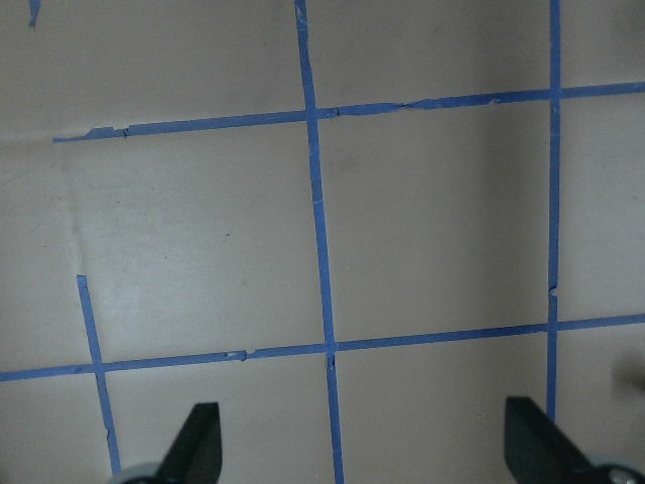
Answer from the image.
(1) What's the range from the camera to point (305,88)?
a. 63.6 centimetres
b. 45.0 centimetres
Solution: b
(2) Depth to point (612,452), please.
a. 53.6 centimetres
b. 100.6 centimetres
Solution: a
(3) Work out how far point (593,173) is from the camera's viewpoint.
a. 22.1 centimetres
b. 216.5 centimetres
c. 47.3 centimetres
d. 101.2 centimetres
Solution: c
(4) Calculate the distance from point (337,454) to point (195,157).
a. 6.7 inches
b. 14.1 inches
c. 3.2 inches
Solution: b
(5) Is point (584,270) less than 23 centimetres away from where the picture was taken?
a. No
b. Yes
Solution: a
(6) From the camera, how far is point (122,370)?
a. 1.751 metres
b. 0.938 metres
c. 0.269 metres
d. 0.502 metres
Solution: d
